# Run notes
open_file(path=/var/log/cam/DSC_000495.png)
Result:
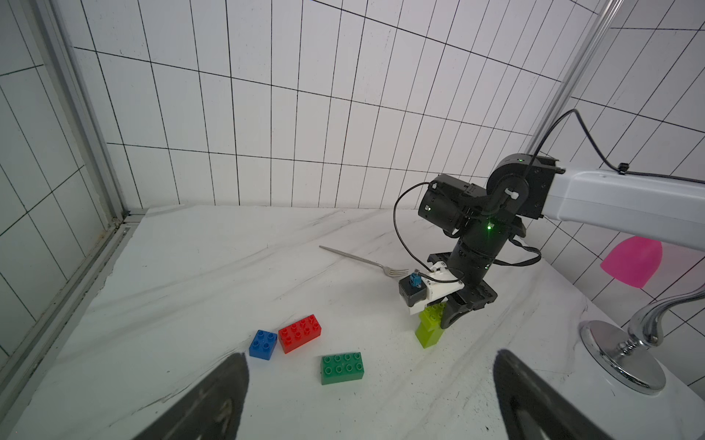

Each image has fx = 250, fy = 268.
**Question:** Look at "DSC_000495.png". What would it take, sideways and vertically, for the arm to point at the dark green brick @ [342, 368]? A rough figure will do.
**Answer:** 3 cm to the left, 26 cm down

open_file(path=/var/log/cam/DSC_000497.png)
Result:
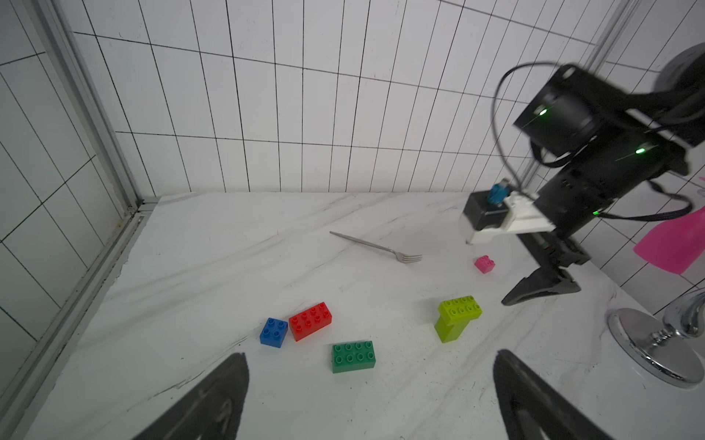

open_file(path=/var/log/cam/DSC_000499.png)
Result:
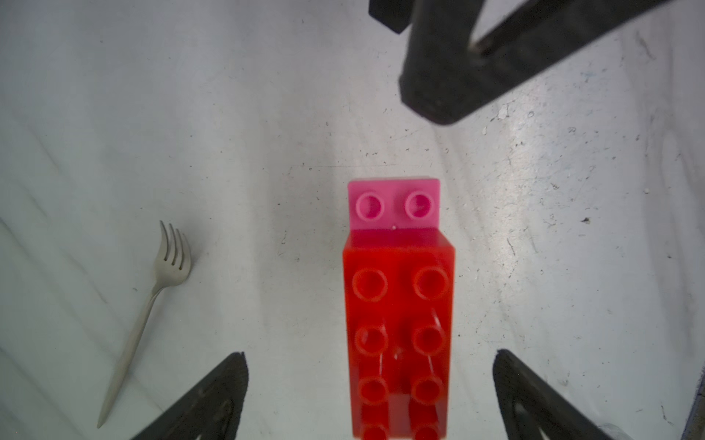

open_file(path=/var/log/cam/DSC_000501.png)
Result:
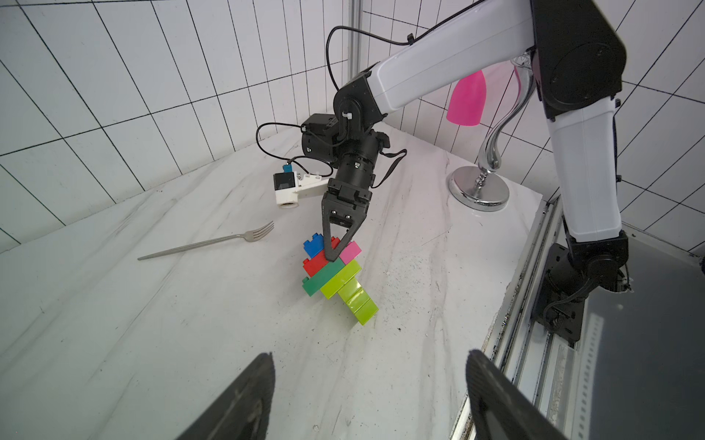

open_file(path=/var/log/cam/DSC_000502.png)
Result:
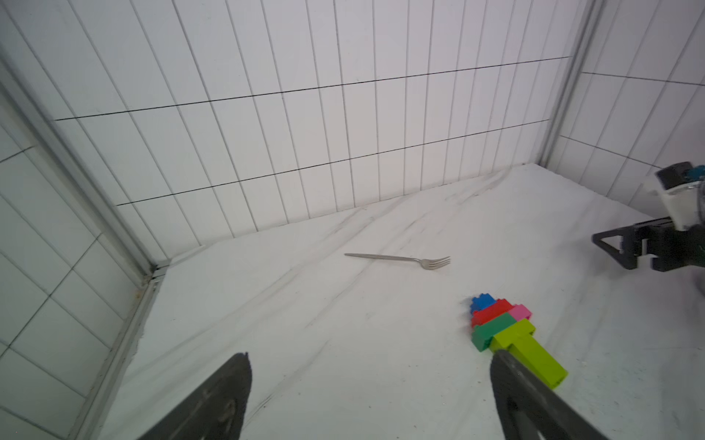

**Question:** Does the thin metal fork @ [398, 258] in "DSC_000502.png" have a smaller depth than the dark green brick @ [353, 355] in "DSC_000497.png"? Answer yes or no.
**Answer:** no

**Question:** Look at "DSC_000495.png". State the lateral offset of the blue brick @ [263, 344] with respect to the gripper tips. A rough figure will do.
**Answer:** 15 cm to the left

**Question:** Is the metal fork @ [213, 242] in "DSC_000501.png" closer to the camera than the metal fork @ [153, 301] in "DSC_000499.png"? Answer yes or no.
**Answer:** no

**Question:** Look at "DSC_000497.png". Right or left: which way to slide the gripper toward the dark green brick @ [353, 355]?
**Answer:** left

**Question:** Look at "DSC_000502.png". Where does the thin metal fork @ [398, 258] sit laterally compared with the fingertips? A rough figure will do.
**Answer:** 7 cm to the right

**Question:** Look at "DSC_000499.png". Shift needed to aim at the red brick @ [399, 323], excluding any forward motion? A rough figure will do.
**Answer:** 1 cm to the right, 3 cm up

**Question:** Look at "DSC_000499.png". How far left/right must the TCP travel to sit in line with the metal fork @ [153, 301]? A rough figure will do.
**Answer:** 16 cm to the left

